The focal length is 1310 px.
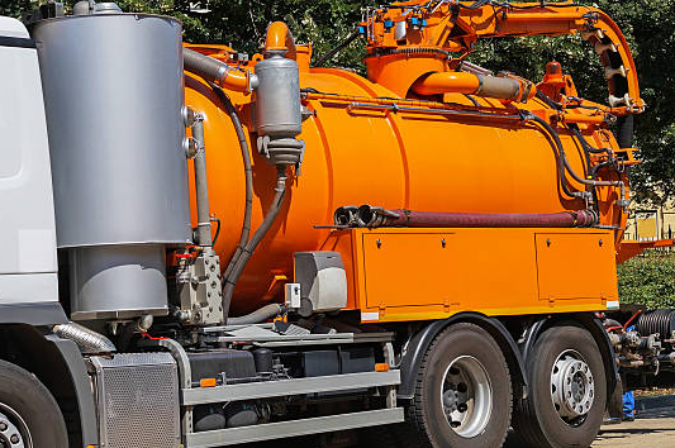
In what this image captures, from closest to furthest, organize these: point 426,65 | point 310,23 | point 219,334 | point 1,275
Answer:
point 1,275 < point 219,334 < point 426,65 < point 310,23

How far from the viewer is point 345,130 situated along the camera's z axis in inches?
421

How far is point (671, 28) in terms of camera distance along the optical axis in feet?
79.6

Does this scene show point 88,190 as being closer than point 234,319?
Yes

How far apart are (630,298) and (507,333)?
9.10 m

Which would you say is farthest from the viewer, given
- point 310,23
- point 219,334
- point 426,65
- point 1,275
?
point 310,23

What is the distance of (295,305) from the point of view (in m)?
10.1

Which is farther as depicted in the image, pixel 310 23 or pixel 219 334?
pixel 310 23

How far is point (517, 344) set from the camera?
11734 millimetres

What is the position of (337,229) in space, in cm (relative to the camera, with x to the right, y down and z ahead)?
(0, 5, 1040)

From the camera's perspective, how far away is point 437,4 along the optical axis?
39.8 ft

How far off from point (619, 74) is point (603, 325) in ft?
8.84

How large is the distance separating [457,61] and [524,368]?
2.96m

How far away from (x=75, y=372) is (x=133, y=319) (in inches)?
33.5

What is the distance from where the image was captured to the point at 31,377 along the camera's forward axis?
7889mm

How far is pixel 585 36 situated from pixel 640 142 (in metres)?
13.1

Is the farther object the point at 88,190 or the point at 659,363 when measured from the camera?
the point at 659,363

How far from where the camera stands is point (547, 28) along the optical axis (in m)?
13.1

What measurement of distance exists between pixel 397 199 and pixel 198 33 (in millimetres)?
7254

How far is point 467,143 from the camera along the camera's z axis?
38.3ft

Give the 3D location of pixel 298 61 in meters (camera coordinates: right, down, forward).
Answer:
(-0.33, -1.38, 11.16)

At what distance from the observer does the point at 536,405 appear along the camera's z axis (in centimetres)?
1155

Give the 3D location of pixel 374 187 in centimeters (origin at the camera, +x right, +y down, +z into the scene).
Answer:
(30, -30, 1077)
